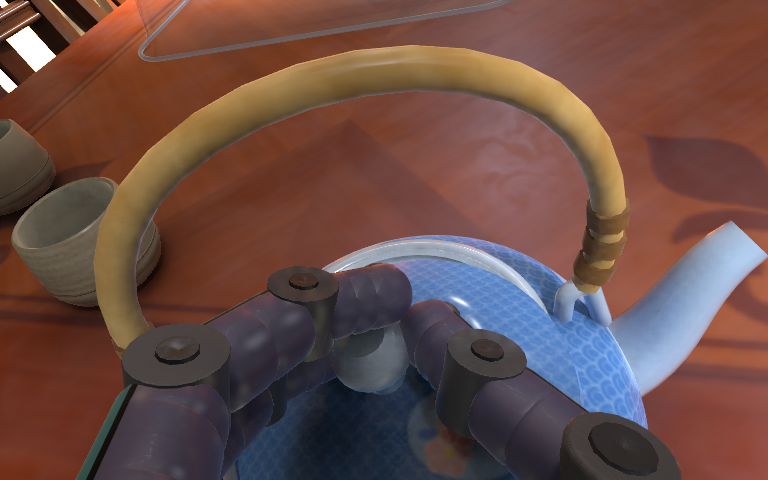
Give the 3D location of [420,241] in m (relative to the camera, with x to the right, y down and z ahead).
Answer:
(0.011, 0.000, 0.159)

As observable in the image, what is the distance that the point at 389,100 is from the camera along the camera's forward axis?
0.370m

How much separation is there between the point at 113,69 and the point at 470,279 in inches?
21.57

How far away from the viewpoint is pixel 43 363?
0.266 metres

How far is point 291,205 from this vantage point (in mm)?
311

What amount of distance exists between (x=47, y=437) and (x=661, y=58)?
0.399m

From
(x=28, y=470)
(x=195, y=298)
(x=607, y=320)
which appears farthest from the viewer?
(x=195, y=298)

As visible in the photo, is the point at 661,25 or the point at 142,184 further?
the point at 661,25

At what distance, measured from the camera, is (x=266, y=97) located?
0.260 feet

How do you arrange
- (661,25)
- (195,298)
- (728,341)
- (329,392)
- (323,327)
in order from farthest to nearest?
(661,25) → (195,298) → (728,341) → (329,392) → (323,327)

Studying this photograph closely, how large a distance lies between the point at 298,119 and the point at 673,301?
11.68 inches

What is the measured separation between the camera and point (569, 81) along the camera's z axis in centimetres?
33.7

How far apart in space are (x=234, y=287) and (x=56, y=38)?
635mm

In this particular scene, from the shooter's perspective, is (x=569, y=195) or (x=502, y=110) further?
(x=502, y=110)

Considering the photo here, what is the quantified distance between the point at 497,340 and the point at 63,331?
0.906ft

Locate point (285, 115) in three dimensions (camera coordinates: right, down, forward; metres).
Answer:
(-0.015, -0.020, 0.082)

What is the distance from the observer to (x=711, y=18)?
0.351 metres

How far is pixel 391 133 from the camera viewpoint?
341mm

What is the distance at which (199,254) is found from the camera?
299 mm

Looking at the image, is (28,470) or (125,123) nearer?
(28,470)

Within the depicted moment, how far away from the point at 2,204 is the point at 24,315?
108 mm

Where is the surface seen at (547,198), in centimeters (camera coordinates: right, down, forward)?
(8.4, -2.1, 26.8)

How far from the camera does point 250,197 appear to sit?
32.6 centimetres
